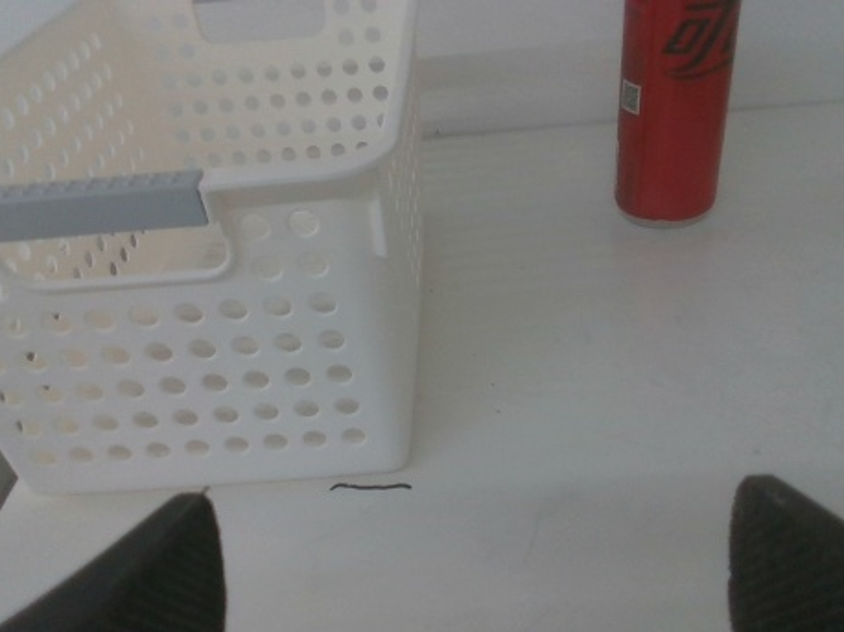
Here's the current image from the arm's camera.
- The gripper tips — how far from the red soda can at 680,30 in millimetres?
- 339 millimetres
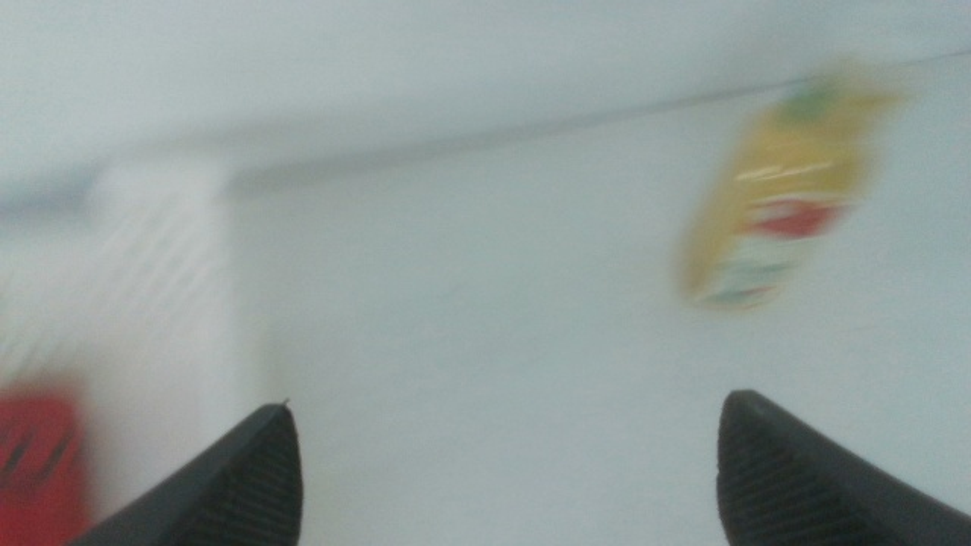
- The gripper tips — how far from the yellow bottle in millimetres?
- 281 millimetres
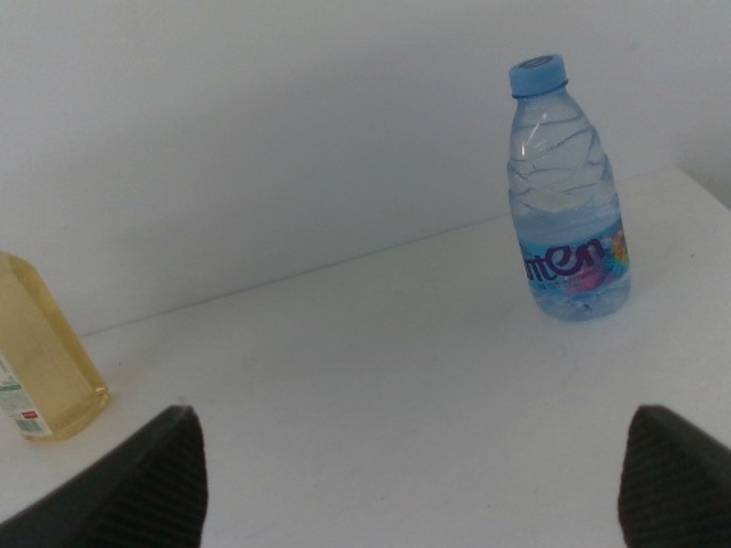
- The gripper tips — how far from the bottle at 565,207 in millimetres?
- 310 millimetres
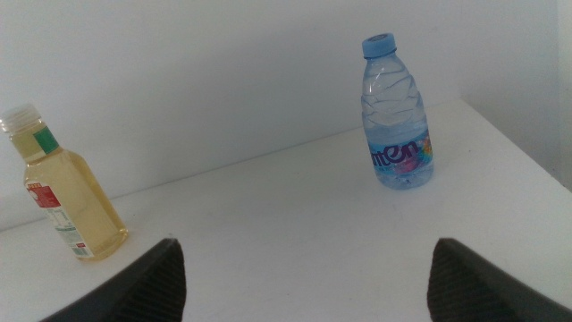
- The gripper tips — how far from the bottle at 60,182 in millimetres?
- 446 millimetres
